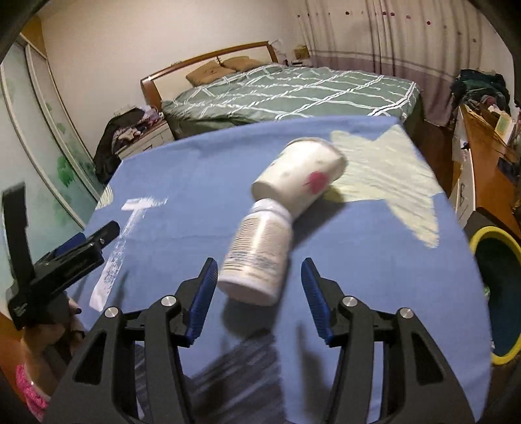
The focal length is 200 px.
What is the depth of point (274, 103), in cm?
102.2
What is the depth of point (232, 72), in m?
1.860
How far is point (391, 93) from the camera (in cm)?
94.6
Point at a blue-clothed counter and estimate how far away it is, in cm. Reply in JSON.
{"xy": [358, 261], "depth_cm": 16.0}
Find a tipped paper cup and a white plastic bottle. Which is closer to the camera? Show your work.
Tipped paper cup: pixel (301, 178), depth ≈ 17.6 cm
White plastic bottle: pixel (259, 254), depth ≈ 14.1 cm
Compare the depths: 14.1 < 17.6
Closer to the camera: white plastic bottle
